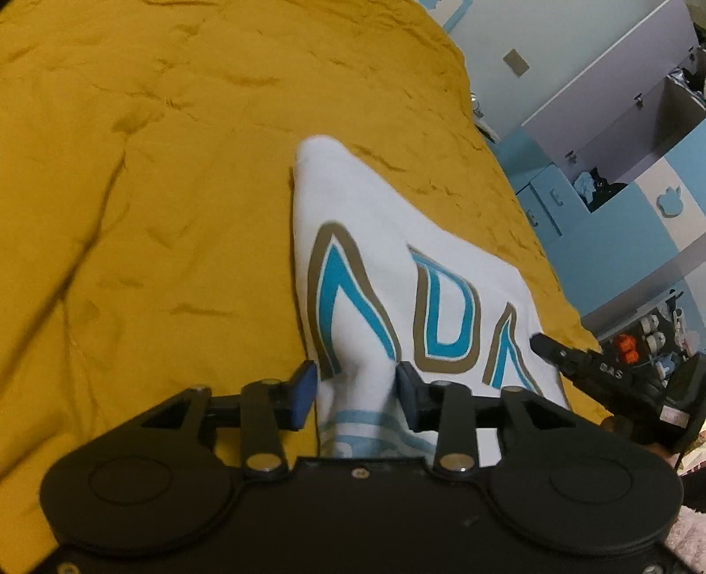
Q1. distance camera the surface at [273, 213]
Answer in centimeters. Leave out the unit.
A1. 20.0

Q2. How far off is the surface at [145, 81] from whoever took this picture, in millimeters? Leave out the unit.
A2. 187

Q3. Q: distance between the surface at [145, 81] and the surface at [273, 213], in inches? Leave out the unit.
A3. 6.8

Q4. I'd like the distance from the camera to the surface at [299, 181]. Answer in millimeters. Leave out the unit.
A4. 207

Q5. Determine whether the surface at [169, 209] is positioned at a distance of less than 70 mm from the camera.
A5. no

